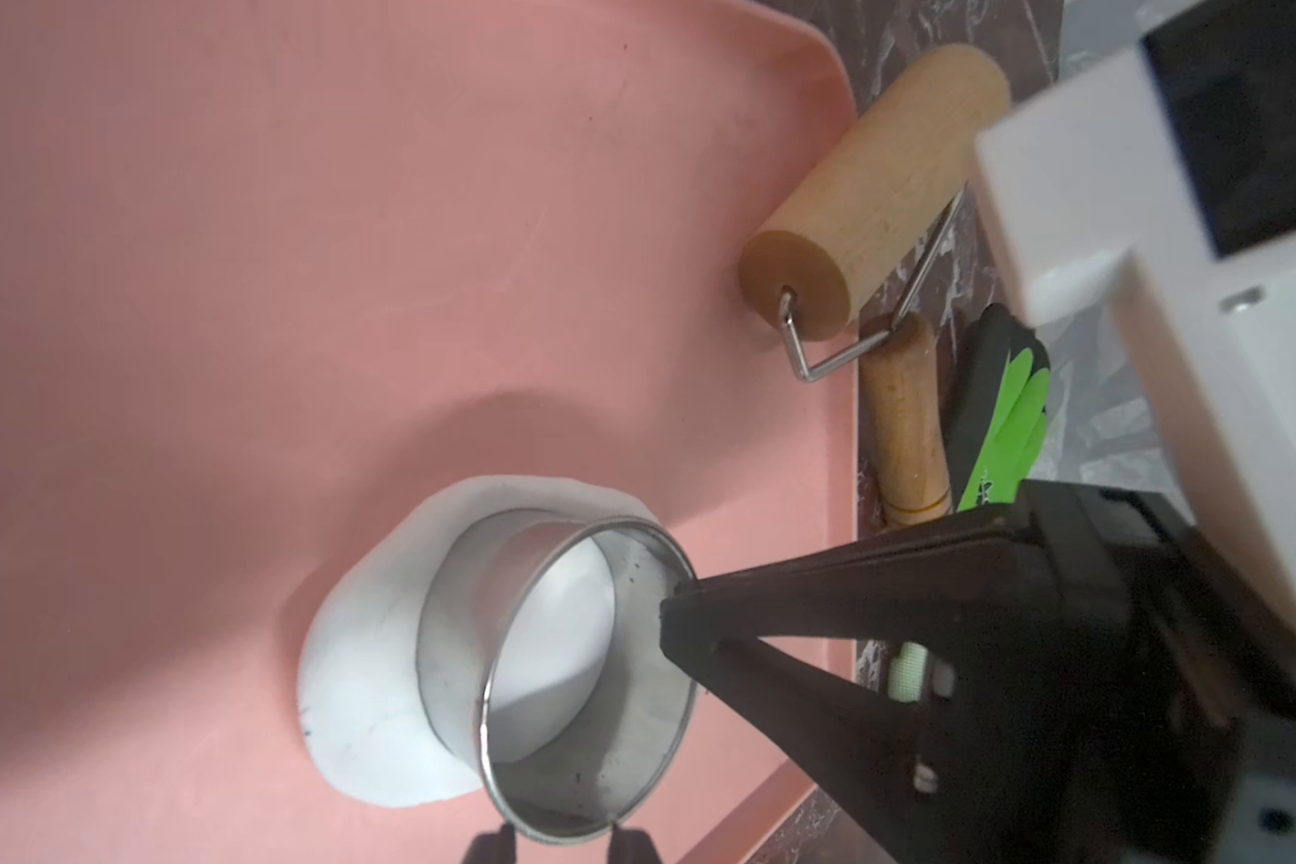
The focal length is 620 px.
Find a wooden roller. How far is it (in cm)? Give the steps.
Position in the image: (870, 196)
Endpoints: (832, 150), (926, 229)
Apparent size = √((926 - 832)² + (229 - 150)²) = 123 px
Actual size ≈ 3.7 cm
Depth = focal length · actual size / apparent size = 620 · 3.7 / 123 = 18.7 cm
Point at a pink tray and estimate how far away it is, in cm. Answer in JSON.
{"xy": [164, 265], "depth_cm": 10.6}
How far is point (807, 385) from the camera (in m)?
0.247
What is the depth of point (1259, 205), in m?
0.078
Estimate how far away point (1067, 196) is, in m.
0.088
